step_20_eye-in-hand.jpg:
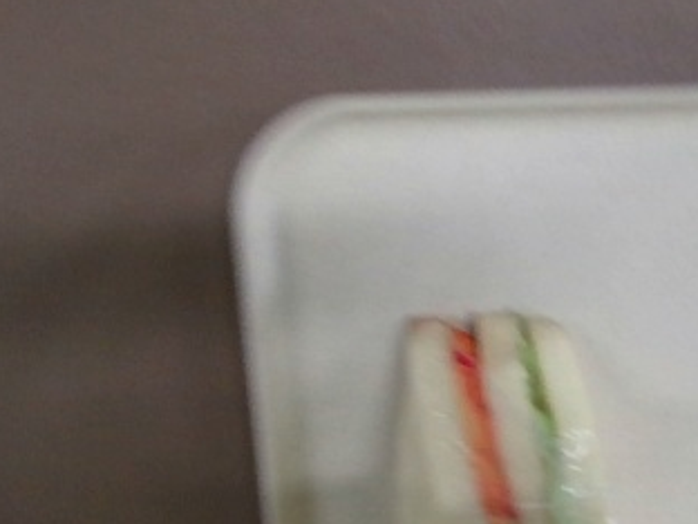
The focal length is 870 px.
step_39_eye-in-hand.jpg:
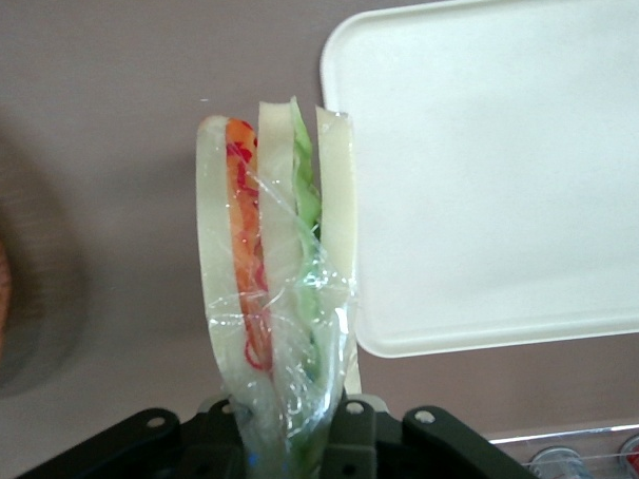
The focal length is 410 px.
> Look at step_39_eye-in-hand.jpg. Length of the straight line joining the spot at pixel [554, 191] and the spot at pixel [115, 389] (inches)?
16.5 inches.
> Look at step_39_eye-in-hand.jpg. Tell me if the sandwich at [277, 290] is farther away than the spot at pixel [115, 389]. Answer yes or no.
No.
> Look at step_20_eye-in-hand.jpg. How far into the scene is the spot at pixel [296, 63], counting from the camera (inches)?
10.2 inches.
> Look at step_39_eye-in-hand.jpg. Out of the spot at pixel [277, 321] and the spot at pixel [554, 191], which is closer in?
The spot at pixel [277, 321].
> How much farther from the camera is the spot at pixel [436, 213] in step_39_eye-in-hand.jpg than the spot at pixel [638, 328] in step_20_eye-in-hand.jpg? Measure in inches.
2.0 inches.
